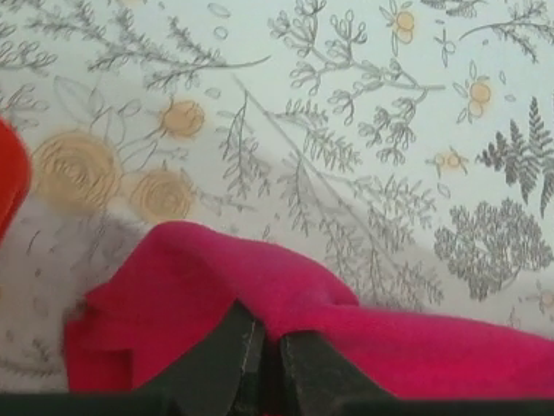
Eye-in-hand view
What distance is pixel (134, 70) from the camera at?
1. 432 millimetres 2. 272 millimetres
2
What's the camera depth reading for pixel (445, 205)?
1. 167 millimetres 2. 309 millimetres
2
dist pixel (445, 205) to pixel (196, 391)?
1. 413 millimetres 2. 253 millimetres
2
Relative to the camera, is pixel (196, 391) nearer than pixel (458, 283)?
1. No 2. Yes
2
the camera and pixel (344, 0) more than 200 millimetres apart?
1. Yes 2. No
1
From the camera, how far is pixel (487, 34)?
1. 220 millimetres 2. 328 millimetres
2
